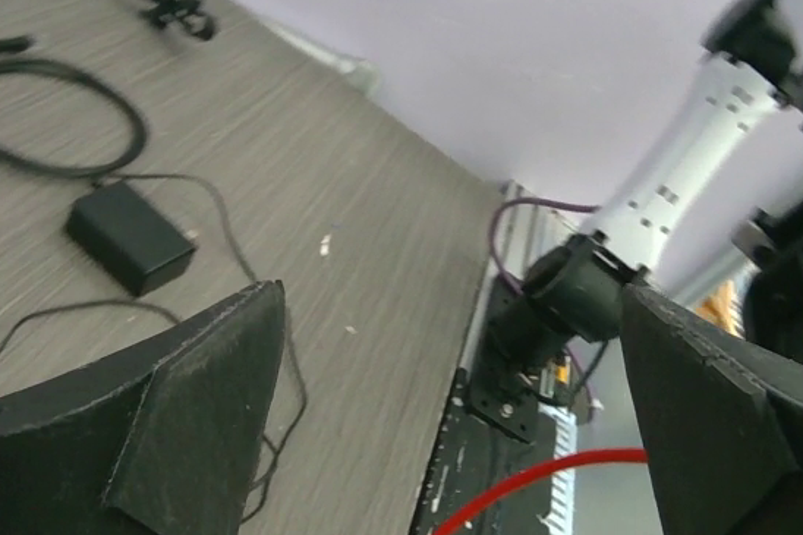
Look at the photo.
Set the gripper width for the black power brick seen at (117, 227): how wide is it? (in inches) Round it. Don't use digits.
Two inches.
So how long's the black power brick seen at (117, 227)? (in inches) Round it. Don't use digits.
Three inches.
